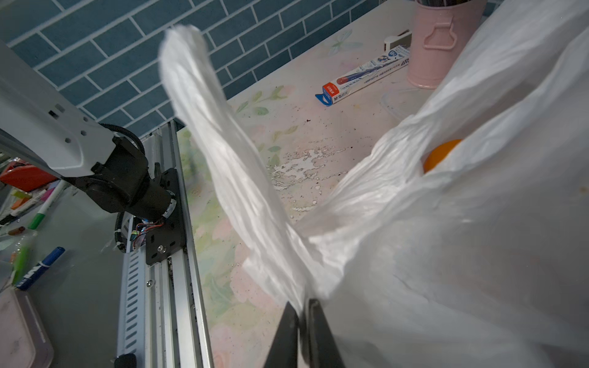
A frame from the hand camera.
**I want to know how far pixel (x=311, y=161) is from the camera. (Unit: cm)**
36.7

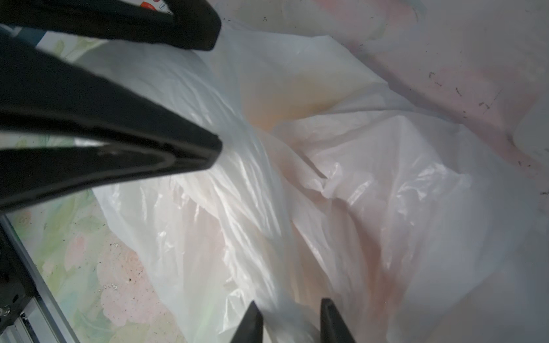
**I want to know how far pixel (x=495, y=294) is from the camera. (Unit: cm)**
16.4

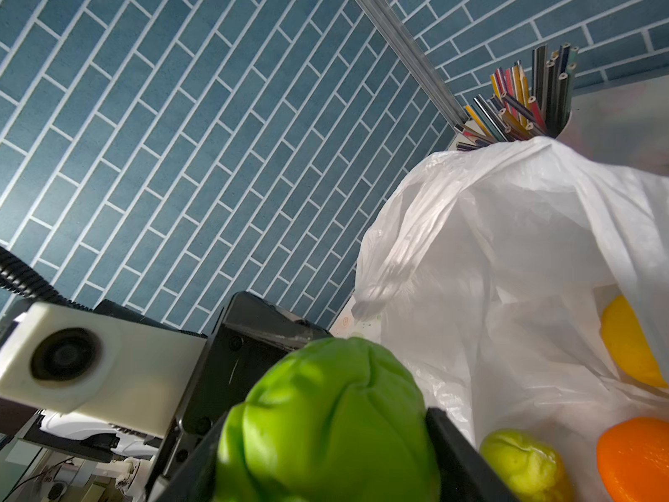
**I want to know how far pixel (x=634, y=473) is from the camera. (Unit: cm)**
20.9

